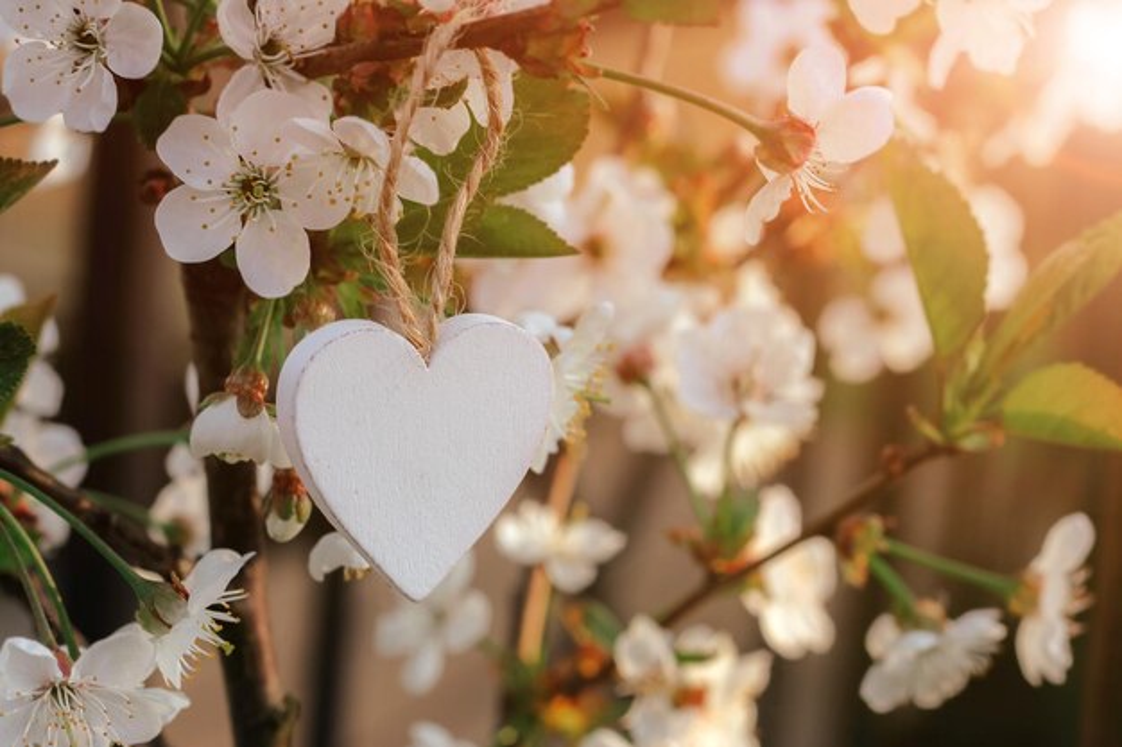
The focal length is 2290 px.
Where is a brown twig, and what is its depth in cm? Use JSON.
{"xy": [811, 531], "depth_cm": 43.7}
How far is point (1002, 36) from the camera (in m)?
0.361
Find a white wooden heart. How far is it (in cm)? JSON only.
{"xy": [413, 436], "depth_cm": 32.2}
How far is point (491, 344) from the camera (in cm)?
32.5
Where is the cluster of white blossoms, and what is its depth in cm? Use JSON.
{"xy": [983, 631], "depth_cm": 45.9}
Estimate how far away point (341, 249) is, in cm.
33.7
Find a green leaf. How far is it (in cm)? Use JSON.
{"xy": [941, 251], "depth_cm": 38.3}
